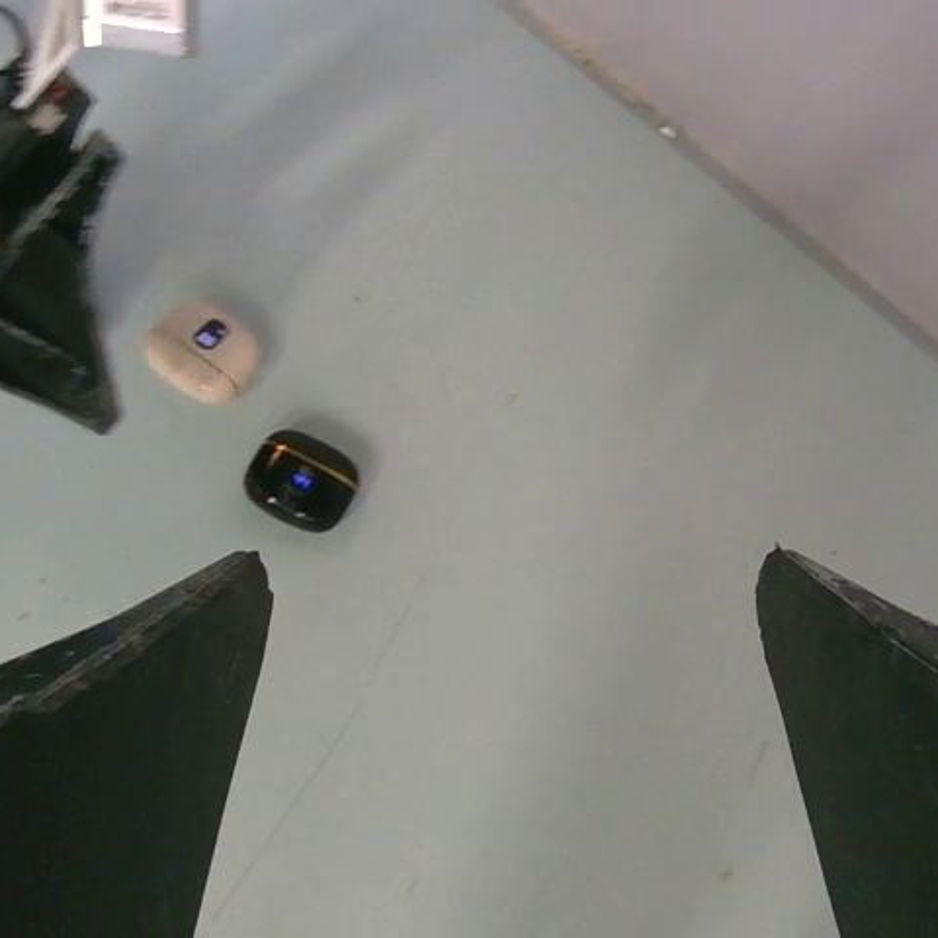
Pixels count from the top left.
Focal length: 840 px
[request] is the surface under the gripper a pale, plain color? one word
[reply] Yes
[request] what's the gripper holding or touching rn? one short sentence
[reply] The gripper isn't holding anything; its jaws are open over bare surface.
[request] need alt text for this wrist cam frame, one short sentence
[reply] Two small rounded cases, one beige and one black, sit on a pale surface beyond a gripper's dark jaws.
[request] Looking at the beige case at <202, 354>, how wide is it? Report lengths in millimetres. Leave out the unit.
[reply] 55
